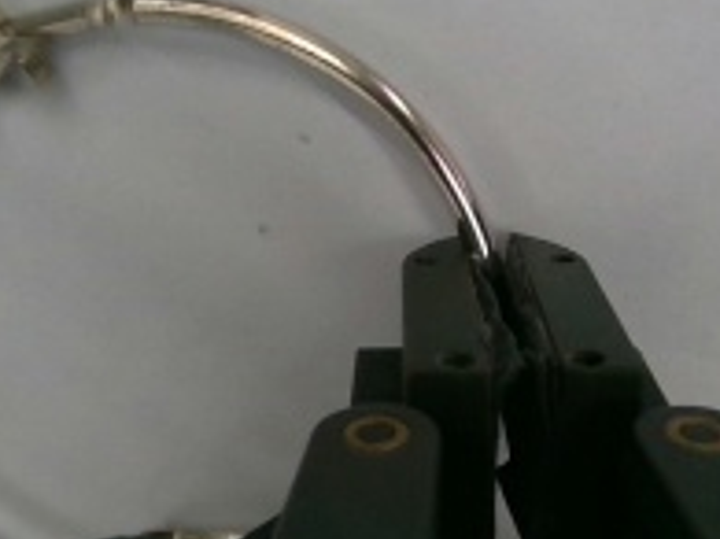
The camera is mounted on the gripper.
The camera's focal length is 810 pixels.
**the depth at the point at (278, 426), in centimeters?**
11.6cm

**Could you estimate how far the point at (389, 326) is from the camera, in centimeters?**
11.1cm

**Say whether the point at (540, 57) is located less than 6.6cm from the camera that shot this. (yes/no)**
No

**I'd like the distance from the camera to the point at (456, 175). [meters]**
0.104m

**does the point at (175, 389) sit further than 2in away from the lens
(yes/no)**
Yes

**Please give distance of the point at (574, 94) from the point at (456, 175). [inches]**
0.7in

